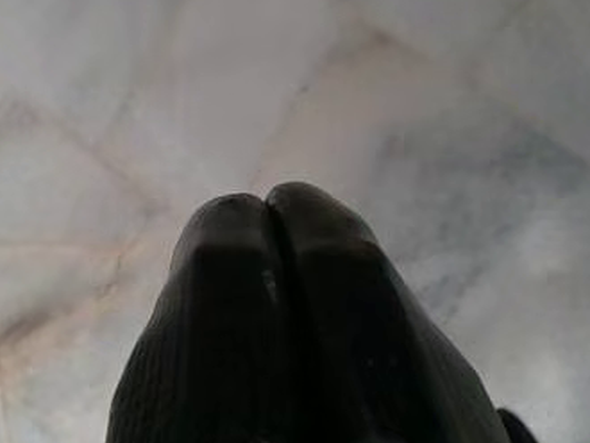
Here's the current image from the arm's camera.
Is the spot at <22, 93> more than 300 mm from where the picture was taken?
yes
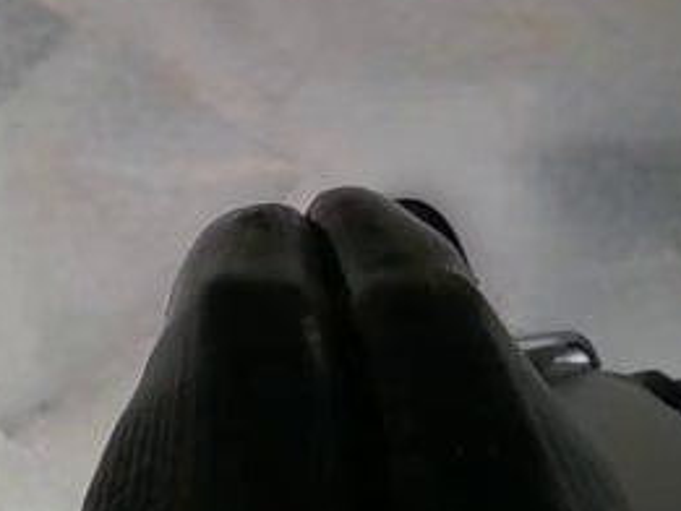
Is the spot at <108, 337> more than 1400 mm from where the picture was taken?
no
